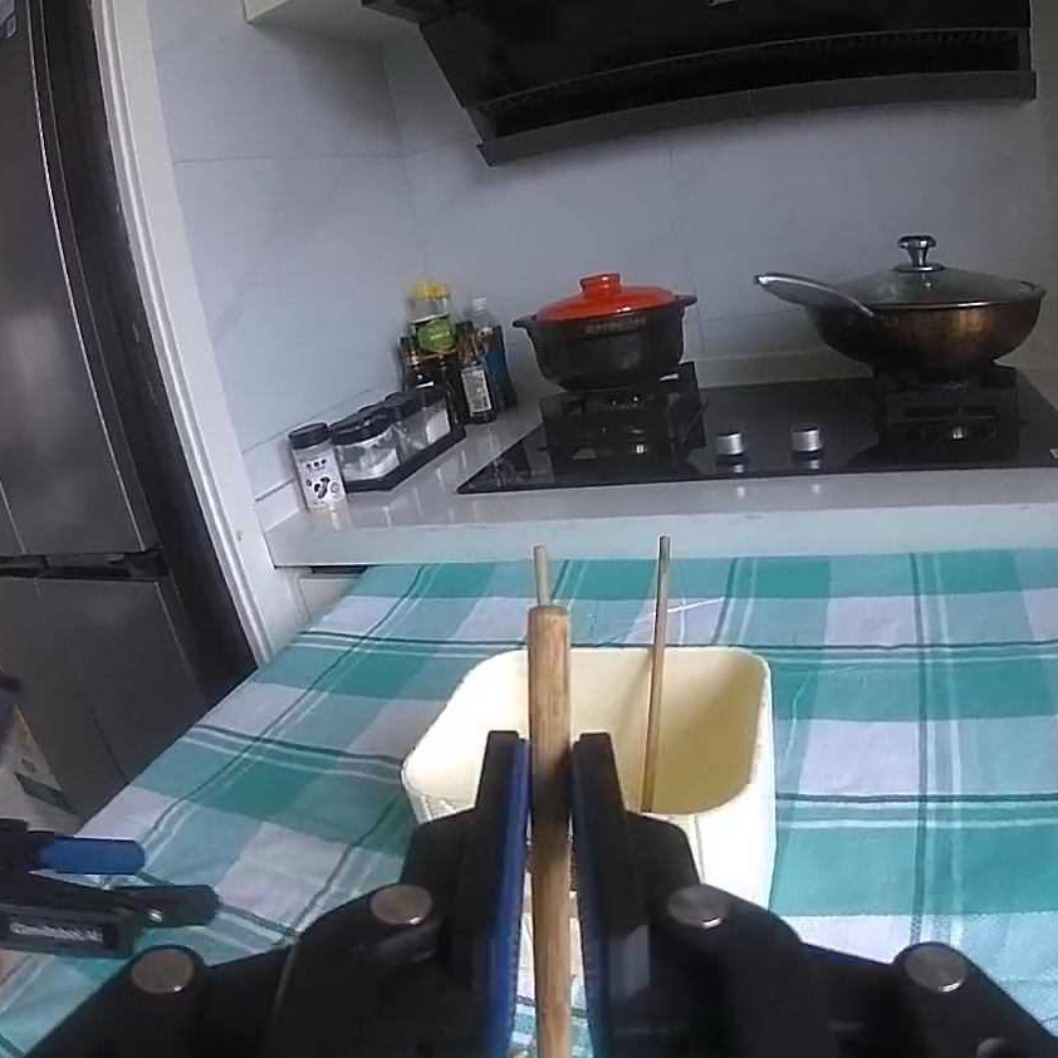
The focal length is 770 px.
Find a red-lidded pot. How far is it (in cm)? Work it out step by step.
Location: (616, 333)
Opposite edges: (527, 332), (682, 332)
Size in the image = 682 - 527 = 155 px
Real size ≈ 20.7 cm
Distance = focal length * real size / size in the image = 770 * 20.7 / 155 = 102.8 cm
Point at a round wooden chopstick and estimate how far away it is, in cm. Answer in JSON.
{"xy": [545, 622], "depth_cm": 14.0}
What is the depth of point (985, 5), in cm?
72.9
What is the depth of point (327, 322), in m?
1.101
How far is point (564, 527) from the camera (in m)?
0.804
